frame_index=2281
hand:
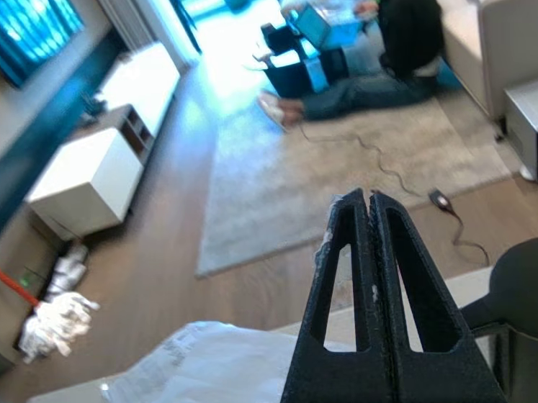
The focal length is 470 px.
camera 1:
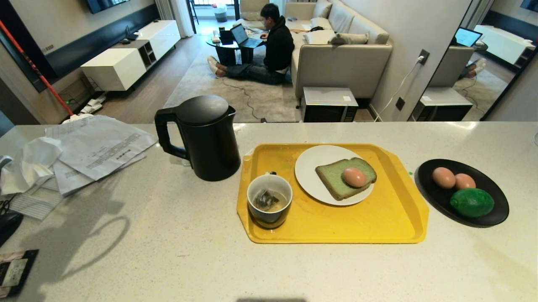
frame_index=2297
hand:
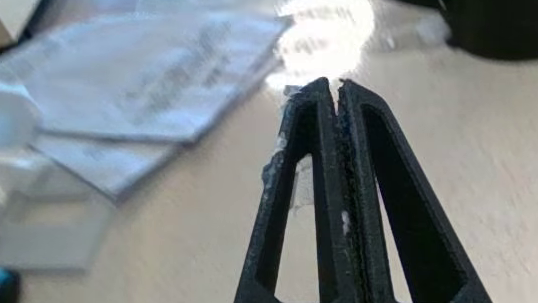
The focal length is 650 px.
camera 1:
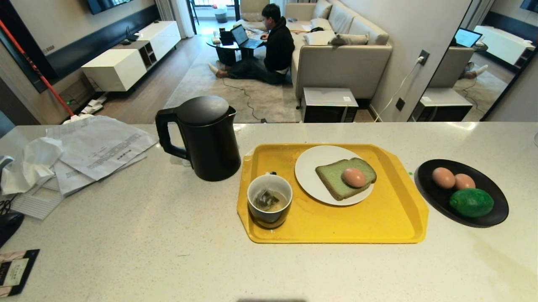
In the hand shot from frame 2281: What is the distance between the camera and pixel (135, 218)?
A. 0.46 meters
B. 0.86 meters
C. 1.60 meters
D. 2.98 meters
D.
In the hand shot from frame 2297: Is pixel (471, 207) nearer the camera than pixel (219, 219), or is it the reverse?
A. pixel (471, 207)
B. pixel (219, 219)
A.
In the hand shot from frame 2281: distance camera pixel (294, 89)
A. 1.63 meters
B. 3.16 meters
B.
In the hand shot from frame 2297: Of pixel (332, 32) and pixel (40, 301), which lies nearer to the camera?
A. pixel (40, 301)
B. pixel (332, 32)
A.
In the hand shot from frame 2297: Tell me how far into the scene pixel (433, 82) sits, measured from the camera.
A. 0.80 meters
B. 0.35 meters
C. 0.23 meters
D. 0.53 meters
D.
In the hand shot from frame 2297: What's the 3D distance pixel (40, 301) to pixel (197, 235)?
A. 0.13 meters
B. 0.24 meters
A.
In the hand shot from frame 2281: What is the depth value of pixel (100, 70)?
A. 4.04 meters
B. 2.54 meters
A.
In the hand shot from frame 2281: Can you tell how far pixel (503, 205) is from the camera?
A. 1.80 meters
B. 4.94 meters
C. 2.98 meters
A.
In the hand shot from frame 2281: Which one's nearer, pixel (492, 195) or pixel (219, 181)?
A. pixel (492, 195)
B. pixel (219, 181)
A.
